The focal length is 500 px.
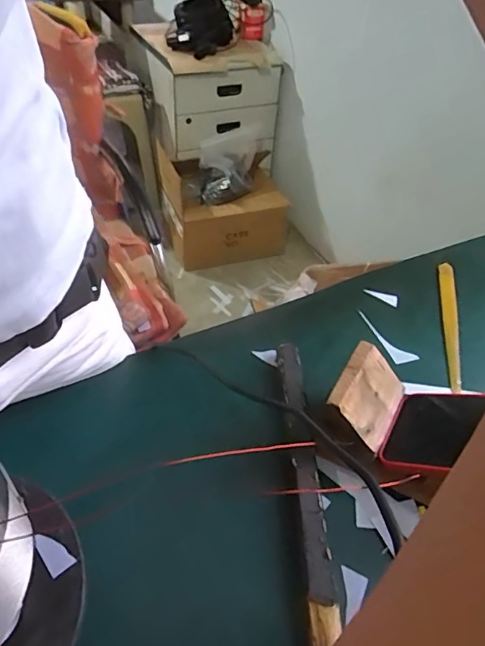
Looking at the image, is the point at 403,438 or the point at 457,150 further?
the point at 457,150

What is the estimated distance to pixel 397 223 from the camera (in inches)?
56.48

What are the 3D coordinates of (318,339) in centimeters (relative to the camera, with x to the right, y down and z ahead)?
(7.8, 1.7, 51.3)

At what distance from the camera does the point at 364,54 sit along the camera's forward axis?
1.339m

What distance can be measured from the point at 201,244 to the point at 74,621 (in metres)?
1.389

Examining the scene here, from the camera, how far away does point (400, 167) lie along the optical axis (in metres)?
1.352

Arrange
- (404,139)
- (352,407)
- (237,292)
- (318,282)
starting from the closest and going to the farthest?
(352,407), (318,282), (404,139), (237,292)

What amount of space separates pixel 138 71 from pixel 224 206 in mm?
558

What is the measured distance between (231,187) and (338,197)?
35.1 centimetres

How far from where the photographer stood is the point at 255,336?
0.519 m

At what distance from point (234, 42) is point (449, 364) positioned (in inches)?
57.99

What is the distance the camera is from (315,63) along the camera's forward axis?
151.1cm

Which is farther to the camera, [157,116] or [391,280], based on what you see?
[157,116]

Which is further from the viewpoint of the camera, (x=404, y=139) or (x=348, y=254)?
(x=348, y=254)

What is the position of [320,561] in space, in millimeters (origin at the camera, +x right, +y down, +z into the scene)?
(54, 165, 345)

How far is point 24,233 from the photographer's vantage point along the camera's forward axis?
11.18 inches

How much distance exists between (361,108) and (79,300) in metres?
1.281

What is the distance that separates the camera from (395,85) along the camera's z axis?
127.8 centimetres

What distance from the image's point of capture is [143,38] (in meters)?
1.652

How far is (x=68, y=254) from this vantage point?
0.328 metres

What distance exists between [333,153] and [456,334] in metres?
1.172

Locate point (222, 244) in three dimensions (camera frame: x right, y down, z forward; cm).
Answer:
(-6.7, -26.3, 167.7)

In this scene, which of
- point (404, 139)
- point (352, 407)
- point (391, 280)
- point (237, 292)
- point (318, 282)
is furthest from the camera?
point (237, 292)
